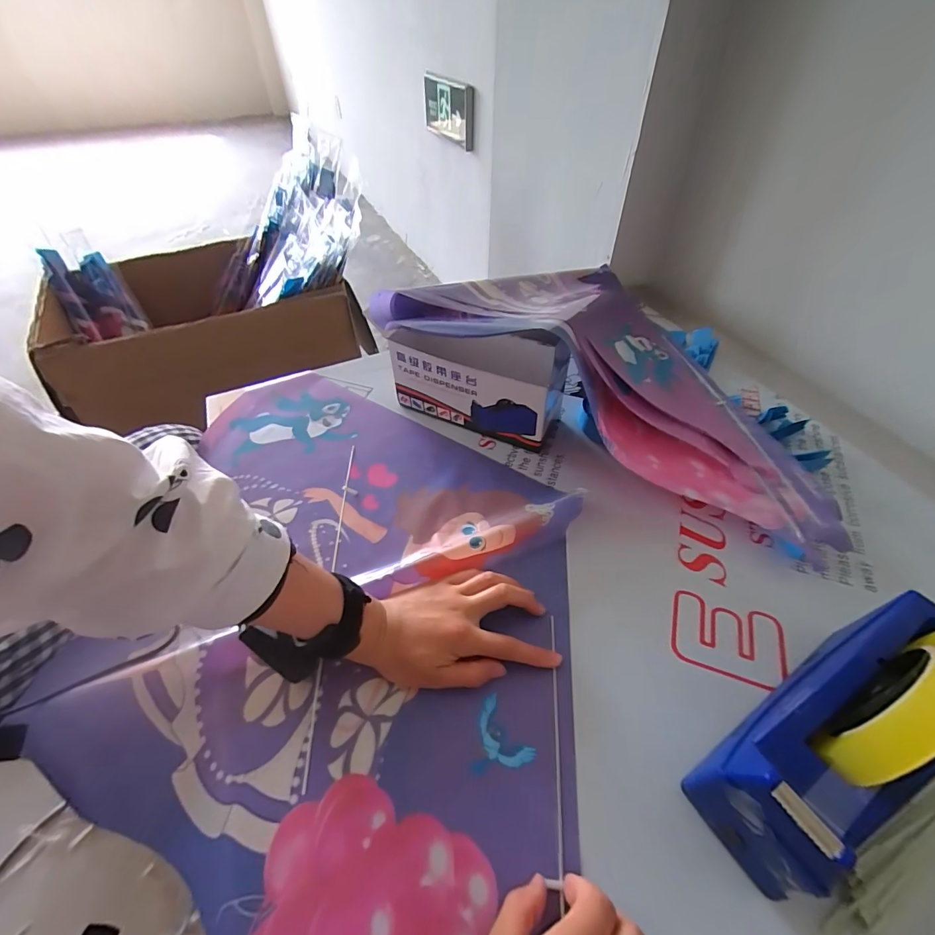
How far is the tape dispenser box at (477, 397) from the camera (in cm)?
54.4
